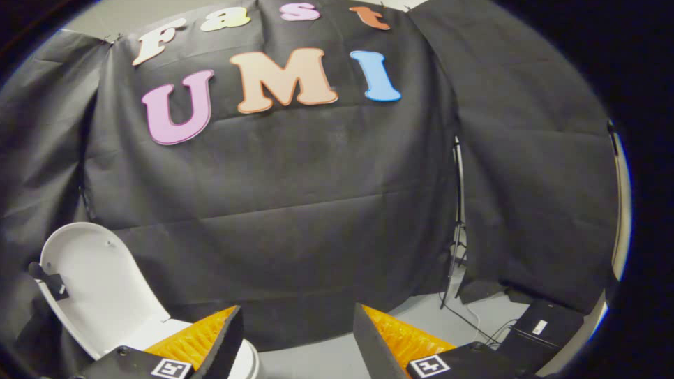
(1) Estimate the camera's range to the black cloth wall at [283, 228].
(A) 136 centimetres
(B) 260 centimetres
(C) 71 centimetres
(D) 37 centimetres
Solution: C
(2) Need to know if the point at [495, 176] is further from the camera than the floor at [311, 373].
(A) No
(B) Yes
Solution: B
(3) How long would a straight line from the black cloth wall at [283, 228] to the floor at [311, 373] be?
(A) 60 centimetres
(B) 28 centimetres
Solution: A
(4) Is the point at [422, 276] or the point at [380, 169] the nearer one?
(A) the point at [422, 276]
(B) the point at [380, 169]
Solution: B
